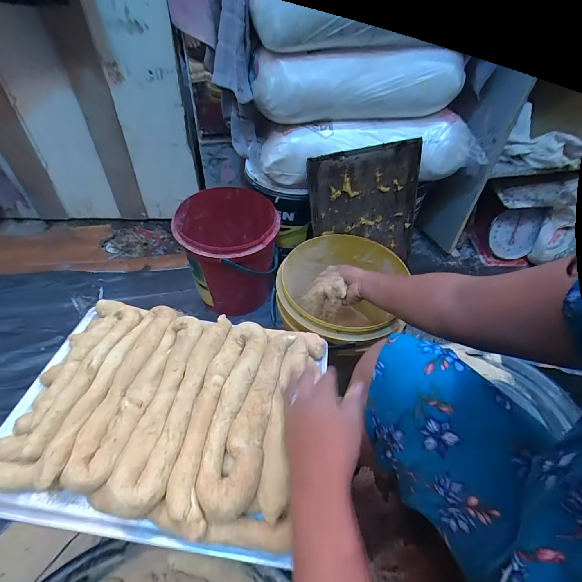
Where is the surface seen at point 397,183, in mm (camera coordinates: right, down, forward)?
(304, -307, 897)

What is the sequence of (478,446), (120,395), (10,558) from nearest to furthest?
(478,446)
(120,395)
(10,558)

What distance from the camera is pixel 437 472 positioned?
1.166 ft

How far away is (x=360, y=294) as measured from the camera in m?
0.662

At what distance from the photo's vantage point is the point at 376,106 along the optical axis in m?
0.783

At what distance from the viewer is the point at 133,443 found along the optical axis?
1.316 ft

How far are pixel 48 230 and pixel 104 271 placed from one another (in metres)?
0.324

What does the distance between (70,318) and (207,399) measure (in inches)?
30.96

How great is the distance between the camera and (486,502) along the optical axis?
33.3 centimetres

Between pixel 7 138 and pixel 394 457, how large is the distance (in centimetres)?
145.5

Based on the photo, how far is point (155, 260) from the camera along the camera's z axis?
3.919 feet

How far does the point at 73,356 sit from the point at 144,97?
0.887m

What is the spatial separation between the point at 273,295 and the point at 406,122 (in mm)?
589

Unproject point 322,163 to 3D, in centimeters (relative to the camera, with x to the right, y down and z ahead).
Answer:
(8.2, -32.8, 81.0)

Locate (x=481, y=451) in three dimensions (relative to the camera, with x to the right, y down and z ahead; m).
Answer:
(0.205, 0.172, 0.338)

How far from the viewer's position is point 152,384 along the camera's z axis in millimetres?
465

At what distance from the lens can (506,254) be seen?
1.165m

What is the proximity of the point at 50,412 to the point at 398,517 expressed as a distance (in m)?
0.693

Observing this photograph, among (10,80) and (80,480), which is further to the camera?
(10,80)

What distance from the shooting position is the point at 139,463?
0.393 m

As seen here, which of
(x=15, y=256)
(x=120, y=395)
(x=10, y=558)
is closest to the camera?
(x=120, y=395)

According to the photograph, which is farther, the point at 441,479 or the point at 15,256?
the point at 15,256

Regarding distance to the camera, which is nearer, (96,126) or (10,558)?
(10,558)
